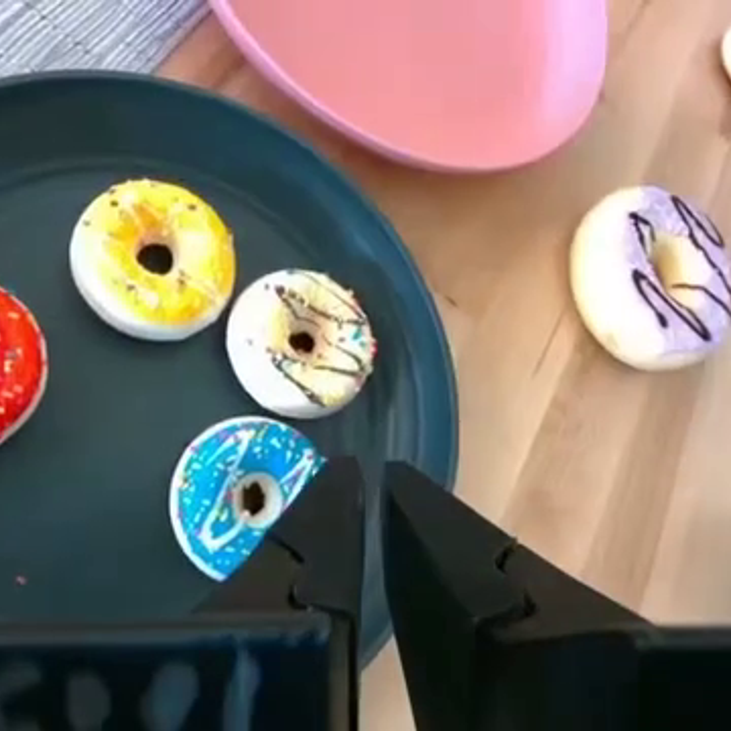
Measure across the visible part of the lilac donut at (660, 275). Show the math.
Real size ≈ 8.0 cm
Edge pixels: (644, 185), (656, 369)
Size in pixels = √((656 − 644)² + (369 − 185)²) = 184 px
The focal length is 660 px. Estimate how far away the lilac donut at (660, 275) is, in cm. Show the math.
Depth = focal length × real size ÷ size in pixels = 660 × 8.0 ÷ 184 = 28.7 cm
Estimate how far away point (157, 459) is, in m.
0.202
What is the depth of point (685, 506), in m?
0.292
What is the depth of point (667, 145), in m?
0.338
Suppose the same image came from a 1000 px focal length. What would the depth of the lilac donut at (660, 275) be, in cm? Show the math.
Depth = focal length × real size ÷ size in pixels = 1000 × 8.0 ÷ 184 = 43.5 cm
